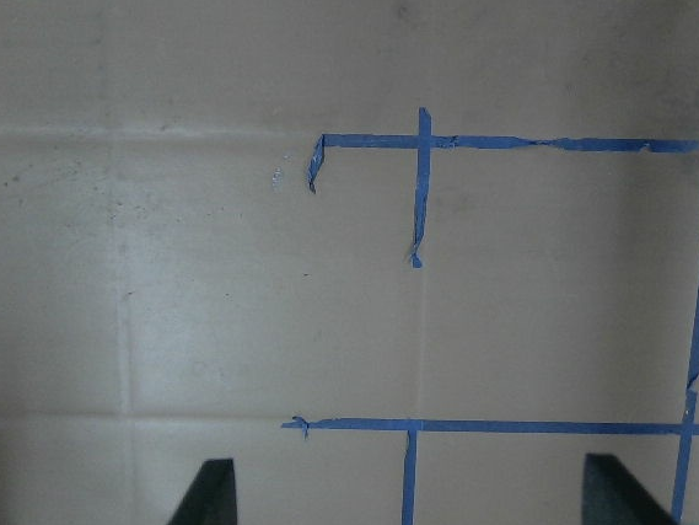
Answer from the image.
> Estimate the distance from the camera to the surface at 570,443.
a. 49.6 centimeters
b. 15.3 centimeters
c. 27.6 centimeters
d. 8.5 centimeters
a
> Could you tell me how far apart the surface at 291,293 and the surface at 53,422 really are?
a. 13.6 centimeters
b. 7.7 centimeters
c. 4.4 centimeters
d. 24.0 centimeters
d
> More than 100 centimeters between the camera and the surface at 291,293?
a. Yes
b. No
b
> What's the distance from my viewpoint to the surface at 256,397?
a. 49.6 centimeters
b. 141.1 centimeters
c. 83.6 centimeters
a
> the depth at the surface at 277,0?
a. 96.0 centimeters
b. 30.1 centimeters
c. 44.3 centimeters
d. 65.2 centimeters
c
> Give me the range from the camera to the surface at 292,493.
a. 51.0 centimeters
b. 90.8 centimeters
a
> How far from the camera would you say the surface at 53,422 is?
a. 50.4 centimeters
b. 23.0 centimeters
a
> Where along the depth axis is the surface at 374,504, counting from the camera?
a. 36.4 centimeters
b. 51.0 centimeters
b
